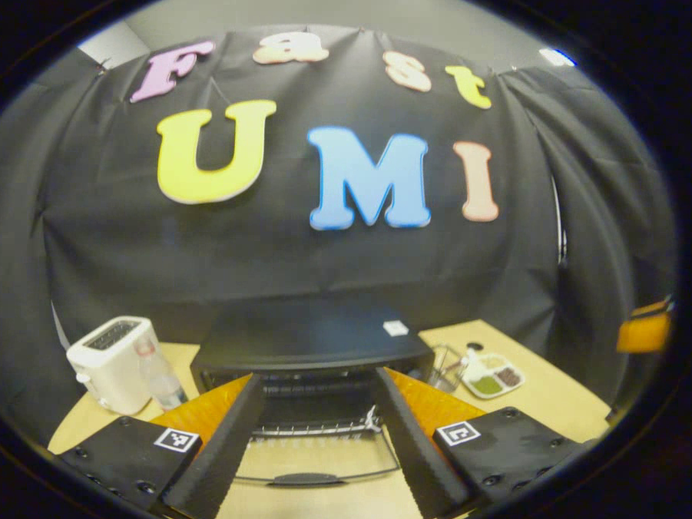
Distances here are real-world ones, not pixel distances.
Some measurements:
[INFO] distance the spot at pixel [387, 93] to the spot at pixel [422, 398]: 81.6 cm
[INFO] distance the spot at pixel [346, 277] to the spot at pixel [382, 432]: 44.4 cm
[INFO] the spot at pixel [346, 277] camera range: 65.6 cm
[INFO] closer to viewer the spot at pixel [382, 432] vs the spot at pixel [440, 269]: the spot at pixel [382, 432]
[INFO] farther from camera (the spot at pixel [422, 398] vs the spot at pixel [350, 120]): the spot at pixel [350, 120]
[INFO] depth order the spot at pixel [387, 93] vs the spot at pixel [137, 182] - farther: the spot at pixel [387, 93]
